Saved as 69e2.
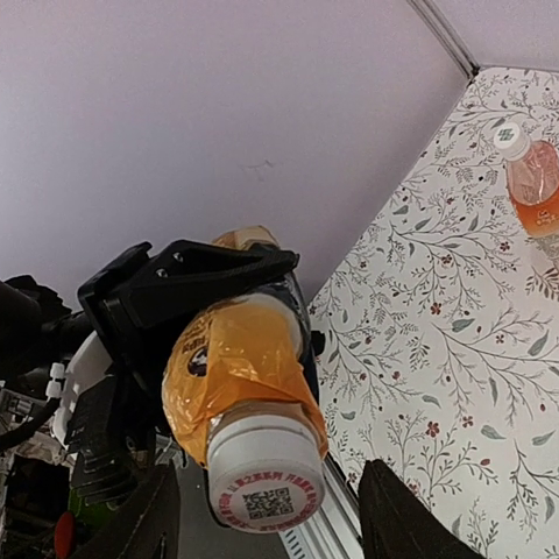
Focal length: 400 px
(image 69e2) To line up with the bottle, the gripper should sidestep right.
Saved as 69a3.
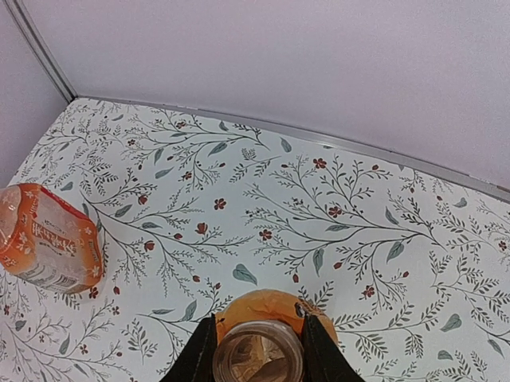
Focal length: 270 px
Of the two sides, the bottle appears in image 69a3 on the left.
